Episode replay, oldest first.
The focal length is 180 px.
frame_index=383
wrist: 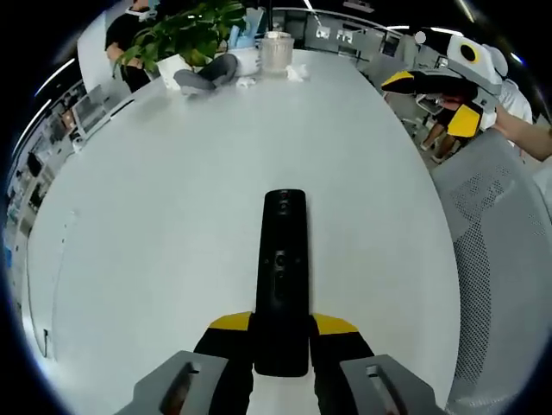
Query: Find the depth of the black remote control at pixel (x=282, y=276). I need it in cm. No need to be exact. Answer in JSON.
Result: {"value_cm": 11}
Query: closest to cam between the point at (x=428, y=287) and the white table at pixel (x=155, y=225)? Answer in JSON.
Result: {"value": "point at (x=428, y=287)"}
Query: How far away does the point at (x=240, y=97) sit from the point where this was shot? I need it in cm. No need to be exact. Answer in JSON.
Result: {"value_cm": 30}
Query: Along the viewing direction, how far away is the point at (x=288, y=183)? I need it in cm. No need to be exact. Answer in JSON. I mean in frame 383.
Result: {"value_cm": 19}
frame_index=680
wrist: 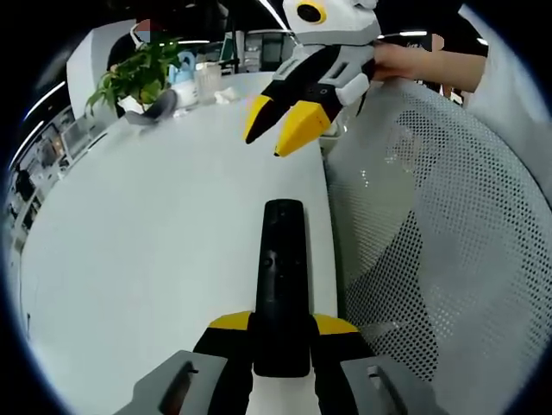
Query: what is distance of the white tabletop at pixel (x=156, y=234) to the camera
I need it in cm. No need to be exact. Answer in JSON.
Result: {"value_cm": 16}
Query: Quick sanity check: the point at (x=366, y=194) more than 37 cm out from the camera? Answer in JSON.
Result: {"value": false}
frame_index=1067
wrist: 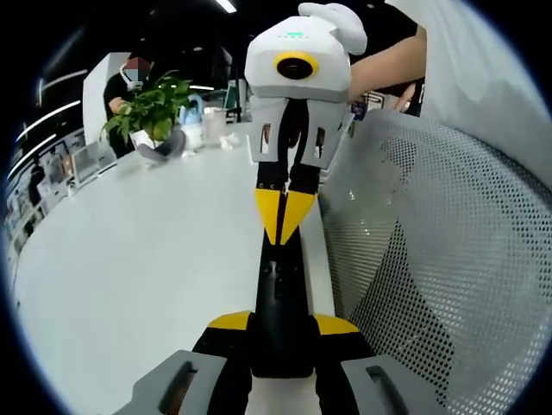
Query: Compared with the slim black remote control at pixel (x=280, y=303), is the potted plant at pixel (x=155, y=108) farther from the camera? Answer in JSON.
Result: {"value": true}
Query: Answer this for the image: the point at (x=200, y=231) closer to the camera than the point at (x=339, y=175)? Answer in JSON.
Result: {"value": true}
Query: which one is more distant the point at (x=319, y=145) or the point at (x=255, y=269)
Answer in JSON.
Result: {"value": "point at (x=255, y=269)"}
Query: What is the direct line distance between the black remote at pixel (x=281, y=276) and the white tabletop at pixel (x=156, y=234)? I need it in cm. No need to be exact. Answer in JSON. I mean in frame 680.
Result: {"value_cm": 15}
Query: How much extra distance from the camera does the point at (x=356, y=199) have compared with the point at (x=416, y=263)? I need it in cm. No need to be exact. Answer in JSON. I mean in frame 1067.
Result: {"value_cm": 8}
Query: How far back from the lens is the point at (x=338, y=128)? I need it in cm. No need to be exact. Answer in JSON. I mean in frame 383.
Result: {"value_cm": 25}
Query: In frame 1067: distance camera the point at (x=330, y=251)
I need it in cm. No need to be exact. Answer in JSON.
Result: {"value_cm": 22}
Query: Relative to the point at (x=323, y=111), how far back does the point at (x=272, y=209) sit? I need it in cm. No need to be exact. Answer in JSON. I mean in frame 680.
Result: {"value_cm": 4}
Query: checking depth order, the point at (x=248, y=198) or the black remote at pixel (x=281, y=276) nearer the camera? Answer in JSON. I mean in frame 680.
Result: {"value": "black remote at pixel (x=281, y=276)"}
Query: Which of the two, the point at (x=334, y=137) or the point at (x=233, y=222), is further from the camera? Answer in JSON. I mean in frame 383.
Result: {"value": "point at (x=334, y=137)"}
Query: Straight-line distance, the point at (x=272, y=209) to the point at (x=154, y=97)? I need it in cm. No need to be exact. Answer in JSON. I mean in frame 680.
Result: {"value_cm": 58}
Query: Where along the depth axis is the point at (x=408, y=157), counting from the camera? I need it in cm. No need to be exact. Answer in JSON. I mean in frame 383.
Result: {"value_cm": 23}
